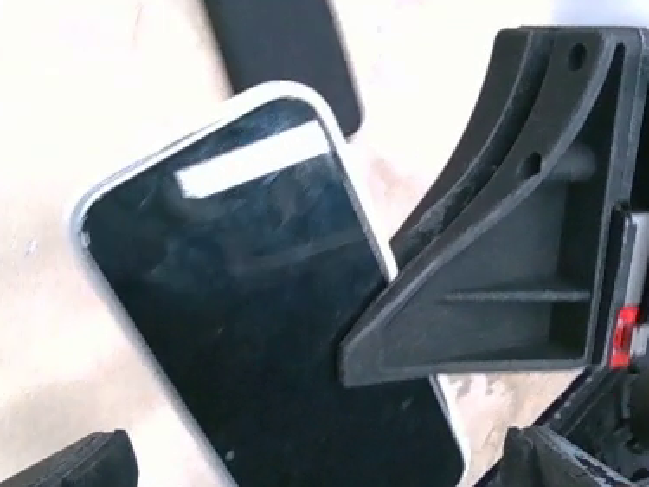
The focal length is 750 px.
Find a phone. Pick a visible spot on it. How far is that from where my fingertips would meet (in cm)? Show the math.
Where the fingertips would meet: at (321, 443), depth ≈ 14.8 cm
Phone: at (239, 262), depth ≈ 19.7 cm
Forward = object depth − fingertip depth = 19.7 − 14.8 = 4.9 cm
Right of the fingertips ≈ -2.4 cm
Down from the fingertips ≈ -3.9 cm
Total distance = √(forward² + right² + down²) = √(4.9² + (-2.4)² + (-3.9)²) = 6.7 cm
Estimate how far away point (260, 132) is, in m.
0.188
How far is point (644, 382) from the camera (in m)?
0.543
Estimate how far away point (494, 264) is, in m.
0.225
